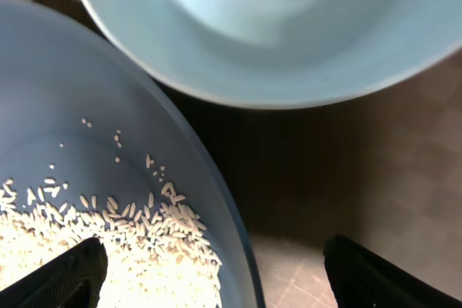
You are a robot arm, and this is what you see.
### How far must I push the gripper forward so the fingertips line up with the bowl seen at (x=273, y=52)? Roughly is fine.
0.04 m

### Say whether the arm needs to shift left or right to align with the bowl seen at (x=273, y=52).
right

### In the tool frame, where vertically is the bowl seen at (x=273, y=52) compared with the gripper's line of pointing? Roughly is fine.
up 0.06 m

